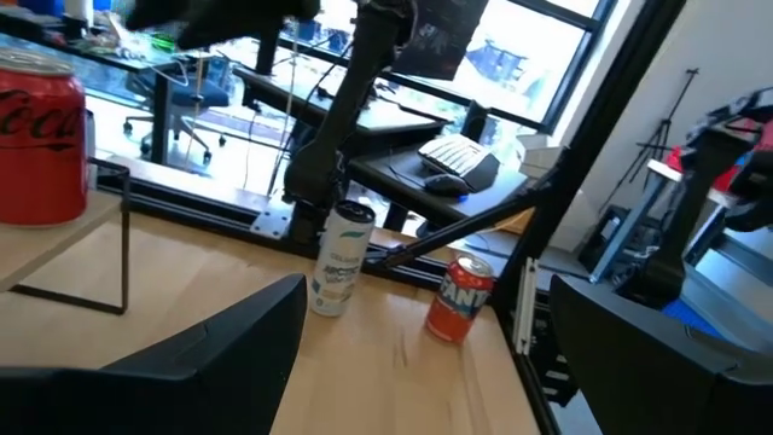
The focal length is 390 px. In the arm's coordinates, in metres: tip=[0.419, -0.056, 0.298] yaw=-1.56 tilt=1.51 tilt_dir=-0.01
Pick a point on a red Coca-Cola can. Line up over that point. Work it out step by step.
Red Coca-Cola can: at (41, 90)
Spot straight below the gripper: below the image
Offset right in the image: about -0.247 m
Offset up in the image: about 0.183 m
Image right, in the arm's axes = (cos(yaw), sin(yaw)) = (cos(-1.56), sin(-1.56)) = (0.011, -1.000)
Image up, in the arm's axes = (-sin(yaw), cos(yaw)) = (1.000, 0.011)
Move = offset right * image right + offset up * image up = -0.247 * (0.011, -1.000) + 0.183 * (1.000, 0.011) = (0.180, 0.249) m
New position = tip + move = (0.419, -0.056) + (0.180, 0.249) = (0.599, 0.193) m
Length of the move = sqrt(0.180^2 + 0.249^2) = 0.307 m
Lined up already (within 0.02 m)? 0.307 >= 0.02, so no
